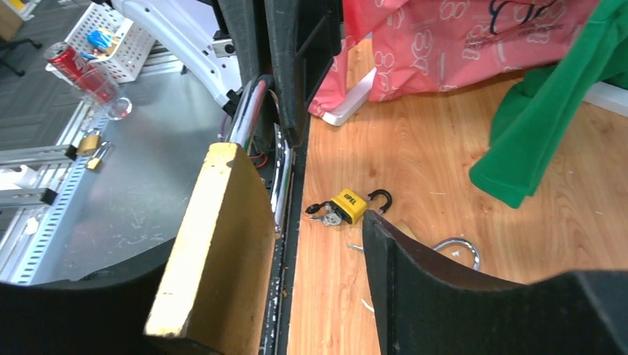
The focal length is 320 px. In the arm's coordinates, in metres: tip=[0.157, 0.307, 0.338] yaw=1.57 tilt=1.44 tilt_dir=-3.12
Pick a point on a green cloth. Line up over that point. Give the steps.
Green cloth: at (541, 101)
Spot straight below the gripper: (298, 217)
Gap right in the picture ≈ 0.176 m
Gap up in the picture ≈ 0.116 m
Picture right, in the arm's axes = (cos(yaw), sin(yaw)) = (cos(1.57), sin(1.57)) = (0.001, 1.000)
Picture up, in the arm's axes = (-sin(yaw), cos(yaw)) = (-1.000, 0.001)
Move = gap right × picture right + gap up × picture up = 0.176 × (0.001, 1.000) + 0.116 × (-1.000, 0.001) = (-0.116, 0.176) m
Target = tip + move = (0.157, 0.307) + (-0.116, 0.176) = (0.041, 0.483) m
Length of the move = √((-0.116)² + 0.176²) = 0.211 m
Lined up to begin with (within 0.02 m)? 0.211 ≥ 0.02, so no
